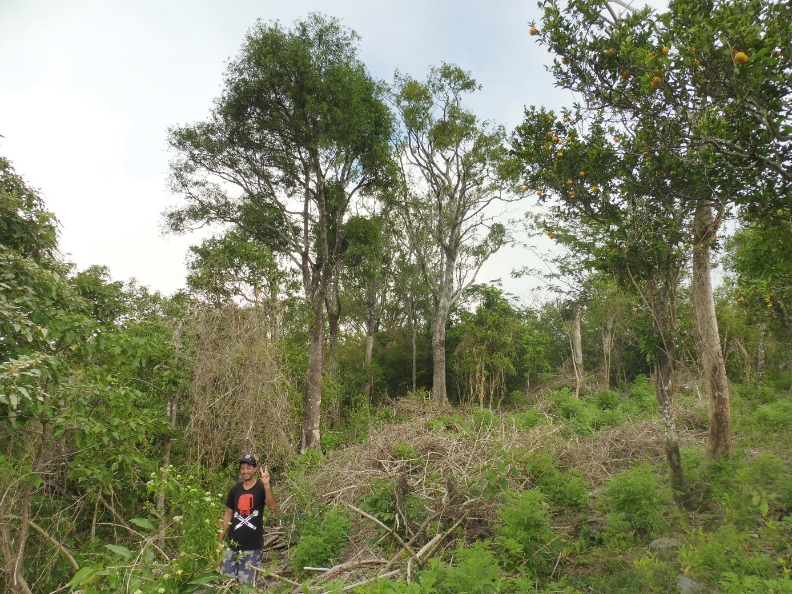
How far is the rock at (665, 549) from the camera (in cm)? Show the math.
Endpoints: (649, 545), (681, 545)
Real span ≈ 26.1 cm
Apparent span = 681 − 649 = 32 px
Focal length ≈ 470 px
Distance = focal length × real span / apparent span = 470 × 26.1 / 32 = 383.3 cm
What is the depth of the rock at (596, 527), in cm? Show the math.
Endpoints: (588, 535), (606, 519)
Real span ≈ 24.1 cm
Apparent span = √((606 − 588)² + (535 − 519)²) = 24 px
Distance = focal length × real span / apparent span = 470 × 24.1 / 24 = 472.0 cm
